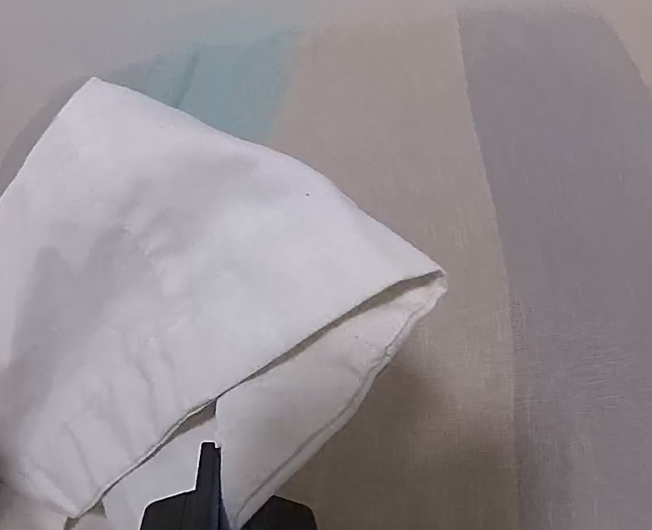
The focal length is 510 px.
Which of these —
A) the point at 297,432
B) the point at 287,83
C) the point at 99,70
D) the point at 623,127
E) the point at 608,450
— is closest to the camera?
the point at 297,432

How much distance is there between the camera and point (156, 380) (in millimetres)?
140

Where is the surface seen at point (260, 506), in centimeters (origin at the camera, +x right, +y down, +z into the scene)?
(-1.2, 4.9, 9.4)

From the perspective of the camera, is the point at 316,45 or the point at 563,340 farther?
the point at 316,45

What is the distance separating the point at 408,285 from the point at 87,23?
524 mm

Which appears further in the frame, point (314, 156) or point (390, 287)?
point (314, 156)

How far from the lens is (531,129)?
0.33m

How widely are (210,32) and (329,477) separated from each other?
0.46m

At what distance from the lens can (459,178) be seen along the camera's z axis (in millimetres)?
315

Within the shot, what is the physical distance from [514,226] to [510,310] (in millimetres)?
57

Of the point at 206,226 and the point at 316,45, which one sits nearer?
the point at 206,226

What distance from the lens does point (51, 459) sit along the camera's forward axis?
0.524 ft

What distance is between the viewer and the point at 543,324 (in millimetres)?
250

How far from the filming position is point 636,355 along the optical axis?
229mm

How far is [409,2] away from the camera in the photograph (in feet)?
1.50

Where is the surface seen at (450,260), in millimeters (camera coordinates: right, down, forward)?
(71, -4, 282)

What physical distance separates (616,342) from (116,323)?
0.785ft

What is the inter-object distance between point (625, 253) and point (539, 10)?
10.88 inches

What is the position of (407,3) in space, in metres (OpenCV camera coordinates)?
(0.091, -0.262, 0.457)

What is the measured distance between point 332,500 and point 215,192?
14.8 cm

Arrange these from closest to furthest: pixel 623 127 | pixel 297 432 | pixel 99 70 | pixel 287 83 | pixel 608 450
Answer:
1. pixel 297 432
2. pixel 608 450
3. pixel 623 127
4. pixel 287 83
5. pixel 99 70

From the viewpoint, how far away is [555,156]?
31.2 cm

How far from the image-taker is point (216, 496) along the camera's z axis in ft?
0.31
